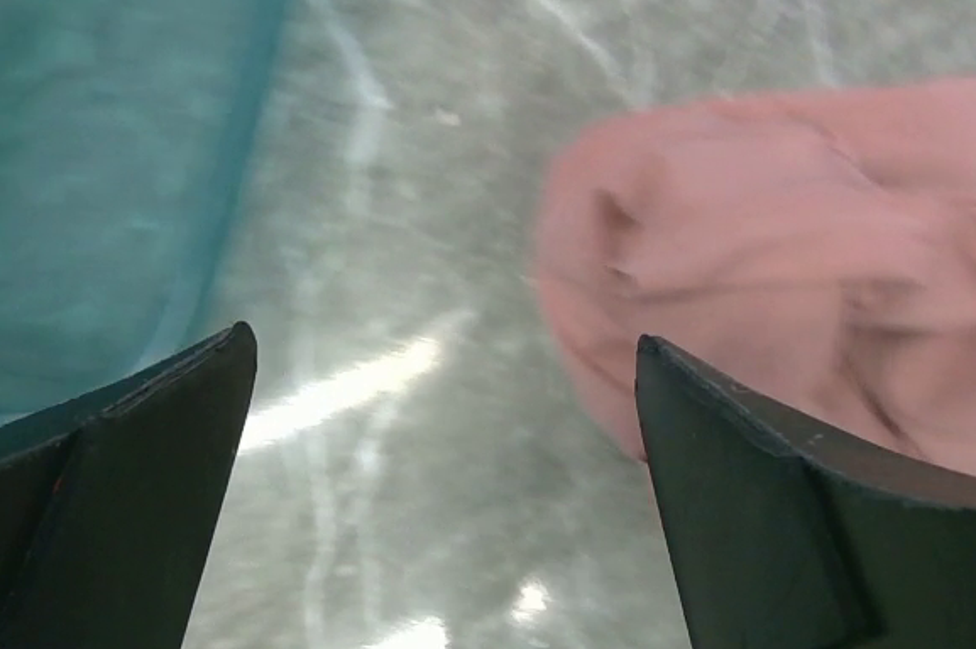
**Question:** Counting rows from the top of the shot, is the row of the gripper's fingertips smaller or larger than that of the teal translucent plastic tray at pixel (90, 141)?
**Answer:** larger

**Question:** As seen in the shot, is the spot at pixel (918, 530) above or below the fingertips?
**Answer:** below

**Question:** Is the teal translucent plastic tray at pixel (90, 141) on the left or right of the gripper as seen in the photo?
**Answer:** left

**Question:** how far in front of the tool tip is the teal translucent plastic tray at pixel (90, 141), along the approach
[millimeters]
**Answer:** 212

